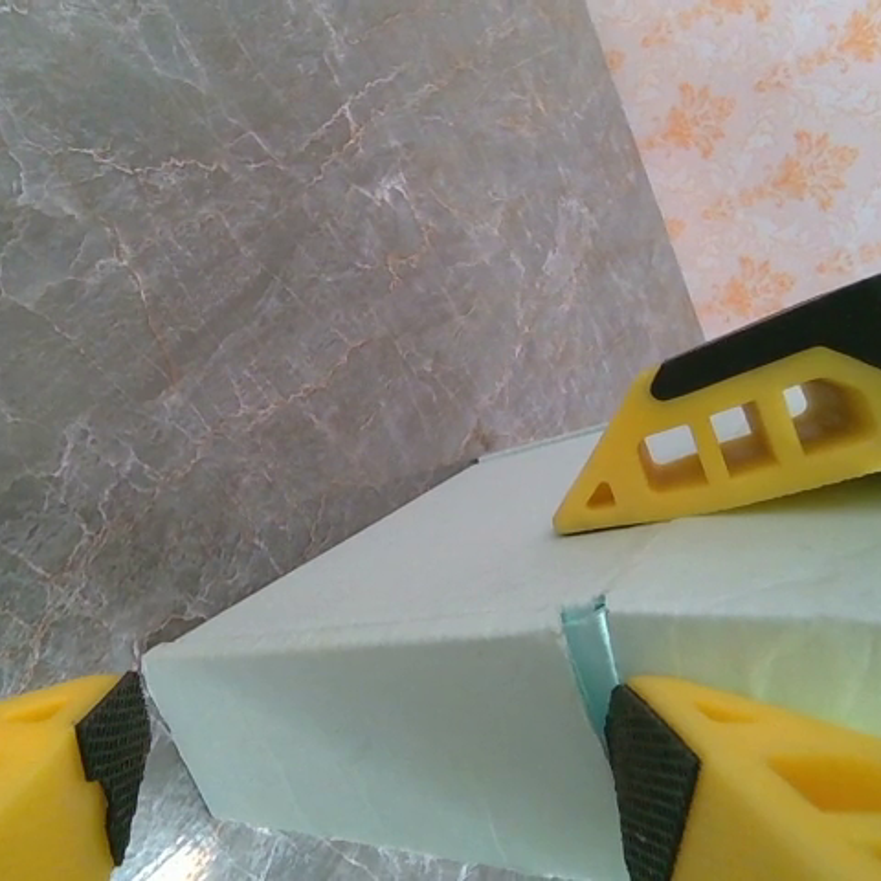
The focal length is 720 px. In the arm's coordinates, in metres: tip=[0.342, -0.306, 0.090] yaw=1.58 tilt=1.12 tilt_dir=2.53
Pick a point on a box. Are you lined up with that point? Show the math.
Box: at (393, 624)
Going straight down, the gripper lands at: (76, 714)
Offset right in the image: about 0.016 m
Offset up in the image: about 0.013 m
Image right, in the arm's axes = (cos(yaw), sin(yaw)) = (cos(1.58), sin(1.58)) = (-0.009, 1.000)
Image up, in the arm's axes = (-sin(yaw), cos(yaw)) = (-1.000, -0.009)
Move = offset right * image right + offset up * image up = 0.016 * (-0.009, 1.000) + 0.013 * (-1.000, -0.009) = (-0.013, 0.016) m
Goal = tip + move = (0.342, -0.306) + (-0.013, 0.016) = (0.329, -0.290) m
Distance to move = sqrt((-0.013)^2 + 0.016^2) = 0.021 m
Lined up (within 0.02 m)? 0.021 >= 0.02, so no
